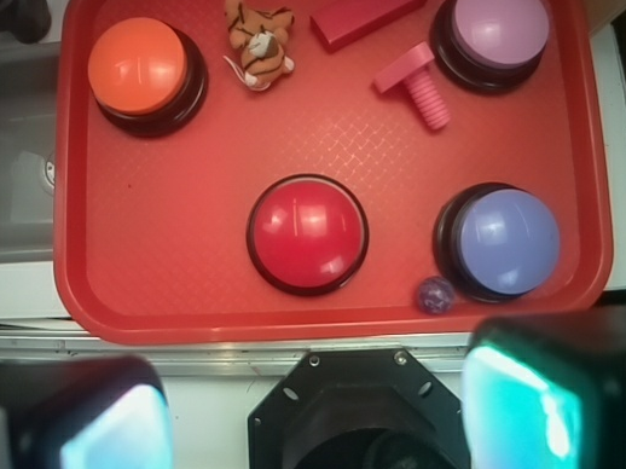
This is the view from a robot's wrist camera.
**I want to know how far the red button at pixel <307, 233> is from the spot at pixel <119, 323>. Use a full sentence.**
From the red button at pixel <307, 233> to the spot at pixel <119, 323> it is 153 mm.

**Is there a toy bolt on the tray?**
Yes, there is.

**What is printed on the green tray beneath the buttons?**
The tray is red, not green.

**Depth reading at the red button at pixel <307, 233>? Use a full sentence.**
The distance from the camera to the red button at pixel <307, 233> is 266 mm.

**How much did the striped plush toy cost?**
The price of the plush toy cannot be determined from the photo.

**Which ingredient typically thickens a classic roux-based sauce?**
Flour, cooked in fat.

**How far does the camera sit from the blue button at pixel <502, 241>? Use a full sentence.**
The estimated depth of the blue button at pixel <502, 241> from the camera is 264 mm.

